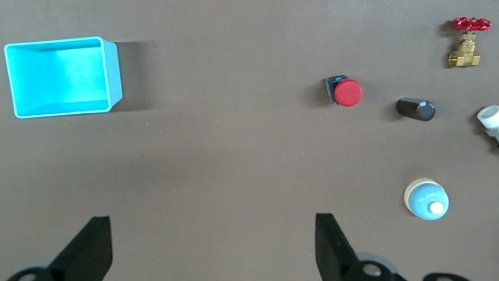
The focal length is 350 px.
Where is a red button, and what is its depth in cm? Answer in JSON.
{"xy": [347, 92], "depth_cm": 47.7}
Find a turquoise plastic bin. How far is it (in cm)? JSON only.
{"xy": [65, 77], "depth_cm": 56.2}
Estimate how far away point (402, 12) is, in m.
0.53
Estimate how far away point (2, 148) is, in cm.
58.1
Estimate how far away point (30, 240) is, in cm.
60.2
